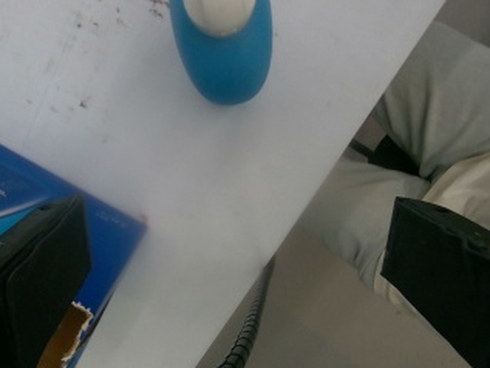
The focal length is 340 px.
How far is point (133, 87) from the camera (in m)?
0.341
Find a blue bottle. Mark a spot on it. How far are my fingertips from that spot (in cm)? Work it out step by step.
Where the fingertips would meet: at (231, 208), depth: about 11.4 cm
Blue bottle: at (223, 47), depth: about 16.1 cm
Forward = object depth - fingertip depth = 16.1 - 11.4 = 4.7 cm
Right of the fingertips: about 0.0 cm
Down from the fingertips: about -7.4 cm
Total distance = sqrt(forward^2 + right^2 + down^2) = sqrt(4.7^2 + 0.0^2 + (-7.4)^2) = 8.8 cm
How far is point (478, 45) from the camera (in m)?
0.439
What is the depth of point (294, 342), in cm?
115.3
